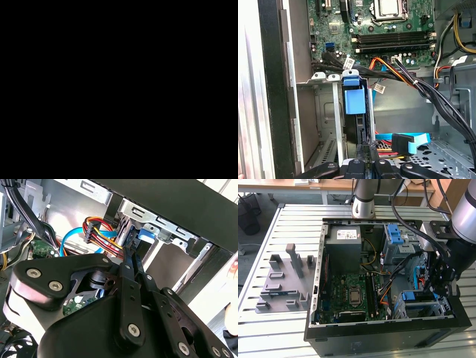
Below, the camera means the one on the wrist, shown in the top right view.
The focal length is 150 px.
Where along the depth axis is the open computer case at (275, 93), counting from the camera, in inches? Approximately 5.7 in
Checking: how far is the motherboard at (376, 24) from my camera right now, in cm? Approximately 29.8 cm
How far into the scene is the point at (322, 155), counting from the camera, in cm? Approximately 23.5 cm
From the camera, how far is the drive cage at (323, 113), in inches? Approximately 12.4 in
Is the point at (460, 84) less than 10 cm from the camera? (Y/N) N
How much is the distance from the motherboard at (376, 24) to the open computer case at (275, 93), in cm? Approximately 23.2 cm
